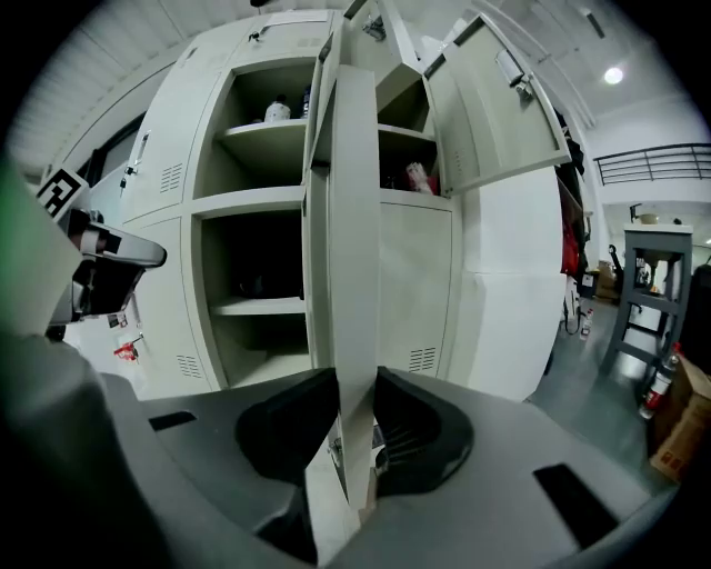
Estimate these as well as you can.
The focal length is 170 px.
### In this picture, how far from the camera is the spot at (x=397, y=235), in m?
approx. 0.316 m

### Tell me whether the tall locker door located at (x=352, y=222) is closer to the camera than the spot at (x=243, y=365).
yes

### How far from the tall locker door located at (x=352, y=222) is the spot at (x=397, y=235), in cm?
approx. 25.9 cm

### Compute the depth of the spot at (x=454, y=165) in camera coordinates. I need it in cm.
approx. 27.7 cm

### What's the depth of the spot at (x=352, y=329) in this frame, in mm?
approx. 87 mm

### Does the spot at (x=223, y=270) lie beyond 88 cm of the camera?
no

